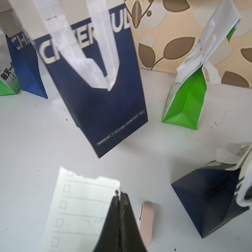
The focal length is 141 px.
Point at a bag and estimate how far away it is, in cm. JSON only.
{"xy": [100, 96], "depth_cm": 23.0}
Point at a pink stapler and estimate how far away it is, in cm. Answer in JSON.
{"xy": [147, 219], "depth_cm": 28.9}
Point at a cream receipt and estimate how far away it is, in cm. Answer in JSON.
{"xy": [78, 209], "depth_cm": 11.9}
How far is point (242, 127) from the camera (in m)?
0.415
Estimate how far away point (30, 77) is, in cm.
46.2
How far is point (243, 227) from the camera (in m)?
0.275
